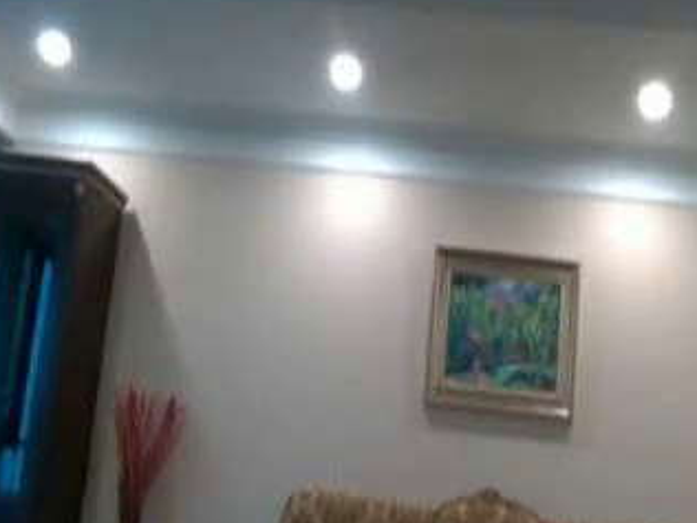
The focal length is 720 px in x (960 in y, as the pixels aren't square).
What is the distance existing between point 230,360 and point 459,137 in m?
1.55

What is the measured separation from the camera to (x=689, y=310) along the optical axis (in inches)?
141.15

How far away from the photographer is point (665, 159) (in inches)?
146.52

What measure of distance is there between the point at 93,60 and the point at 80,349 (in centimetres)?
115.4

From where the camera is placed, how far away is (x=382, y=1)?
315.0cm

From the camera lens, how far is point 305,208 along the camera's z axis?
160.92 inches

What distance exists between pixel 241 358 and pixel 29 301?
1069 millimetres

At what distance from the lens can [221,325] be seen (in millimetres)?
4019

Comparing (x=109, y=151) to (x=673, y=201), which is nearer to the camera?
(x=673, y=201)

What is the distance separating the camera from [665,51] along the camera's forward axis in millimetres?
3081

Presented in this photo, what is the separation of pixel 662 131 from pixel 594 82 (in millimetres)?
527

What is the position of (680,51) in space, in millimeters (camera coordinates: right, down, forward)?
(1479, -702, 3059)

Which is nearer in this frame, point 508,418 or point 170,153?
point 508,418

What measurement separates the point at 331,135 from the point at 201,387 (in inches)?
49.65

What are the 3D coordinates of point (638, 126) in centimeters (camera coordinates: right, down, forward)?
(153.0, -53.3, 362.9)

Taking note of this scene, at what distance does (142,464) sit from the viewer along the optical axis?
3.78 m

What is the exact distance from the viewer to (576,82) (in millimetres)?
3406

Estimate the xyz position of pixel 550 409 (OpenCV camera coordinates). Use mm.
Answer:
(1067, 579, 3618)

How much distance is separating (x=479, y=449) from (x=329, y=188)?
1371 mm

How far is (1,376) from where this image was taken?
12.381ft
